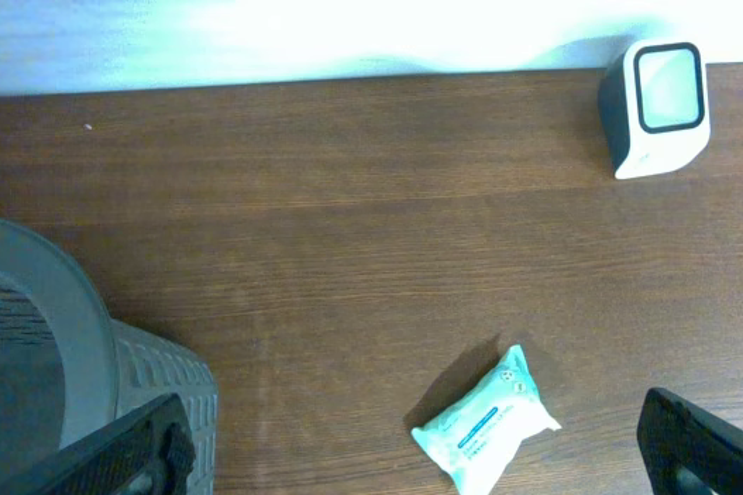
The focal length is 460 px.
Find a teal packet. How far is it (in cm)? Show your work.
Location: (470, 439)
Opposite edges: (444, 469), (538, 390)
Size in pixels = √((538 − 444)² + (469 − 390)²) = 123 px
Real size ≈ 11.2 cm
Depth = focal length × real size ÷ size in pixels = 460 × 11.2 ÷ 123 = 41.9 cm
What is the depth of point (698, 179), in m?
0.52
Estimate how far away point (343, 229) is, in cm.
48.0
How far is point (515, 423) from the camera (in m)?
0.42
